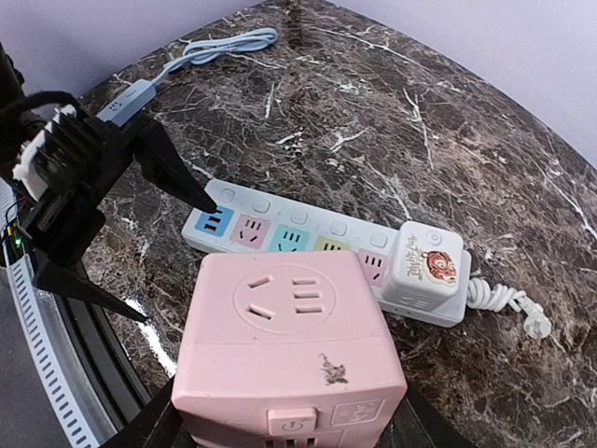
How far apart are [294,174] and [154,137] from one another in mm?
213

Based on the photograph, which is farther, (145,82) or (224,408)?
(145,82)

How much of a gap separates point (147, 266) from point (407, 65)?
524mm

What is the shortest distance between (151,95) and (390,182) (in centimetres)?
41.1

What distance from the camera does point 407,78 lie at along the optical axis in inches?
18.87

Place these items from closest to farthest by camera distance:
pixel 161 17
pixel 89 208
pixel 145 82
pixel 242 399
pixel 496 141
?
pixel 242 399
pixel 89 208
pixel 496 141
pixel 145 82
pixel 161 17

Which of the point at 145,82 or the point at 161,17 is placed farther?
the point at 161,17

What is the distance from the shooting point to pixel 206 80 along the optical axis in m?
0.502

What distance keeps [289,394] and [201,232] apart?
275 mm

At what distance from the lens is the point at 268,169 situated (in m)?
0.397

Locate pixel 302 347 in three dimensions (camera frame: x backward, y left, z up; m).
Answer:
(-0.078, -0.003, -0.032)

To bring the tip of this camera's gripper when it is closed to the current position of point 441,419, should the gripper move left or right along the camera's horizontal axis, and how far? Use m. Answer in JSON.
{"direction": "right", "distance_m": 0.040}

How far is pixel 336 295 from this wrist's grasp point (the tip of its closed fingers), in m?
0.033

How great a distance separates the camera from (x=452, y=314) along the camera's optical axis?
0.268m

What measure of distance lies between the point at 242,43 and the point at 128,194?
1.111ft

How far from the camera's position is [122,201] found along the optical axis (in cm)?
38.8

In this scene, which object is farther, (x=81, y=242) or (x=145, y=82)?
(x=145, y=82)

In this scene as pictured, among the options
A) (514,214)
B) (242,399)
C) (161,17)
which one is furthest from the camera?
(161,17)

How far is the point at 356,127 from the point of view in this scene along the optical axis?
16.75 inches

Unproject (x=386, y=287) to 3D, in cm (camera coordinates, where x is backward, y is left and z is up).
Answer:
(-25.2, -8.0, -5.1)

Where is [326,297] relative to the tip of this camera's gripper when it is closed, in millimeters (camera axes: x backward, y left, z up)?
(-1, -11, 30)

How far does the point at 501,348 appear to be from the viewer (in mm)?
272

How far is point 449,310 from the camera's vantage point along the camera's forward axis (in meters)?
0.269

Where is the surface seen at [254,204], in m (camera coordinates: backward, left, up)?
(-0.337, 0.038, 0.021)

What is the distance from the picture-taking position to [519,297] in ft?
0.911

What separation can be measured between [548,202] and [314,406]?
46.7cm

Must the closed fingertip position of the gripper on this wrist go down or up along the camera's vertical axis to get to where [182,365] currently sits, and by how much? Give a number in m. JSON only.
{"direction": "up", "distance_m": 0.016}
